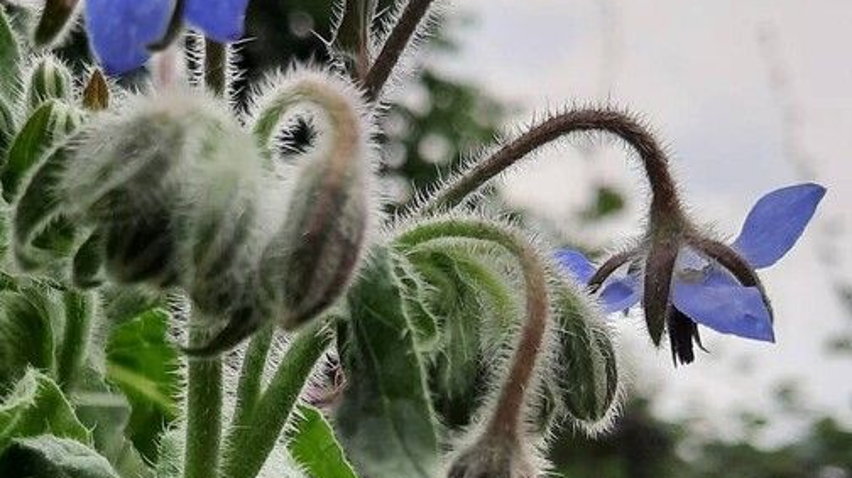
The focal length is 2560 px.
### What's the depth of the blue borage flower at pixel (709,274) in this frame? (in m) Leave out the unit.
0.262

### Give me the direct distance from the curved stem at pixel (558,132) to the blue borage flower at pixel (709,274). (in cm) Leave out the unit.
2.2

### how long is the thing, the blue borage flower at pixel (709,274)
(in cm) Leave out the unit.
2.5

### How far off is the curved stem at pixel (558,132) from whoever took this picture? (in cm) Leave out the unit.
25.4

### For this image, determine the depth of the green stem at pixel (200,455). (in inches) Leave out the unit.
9.4

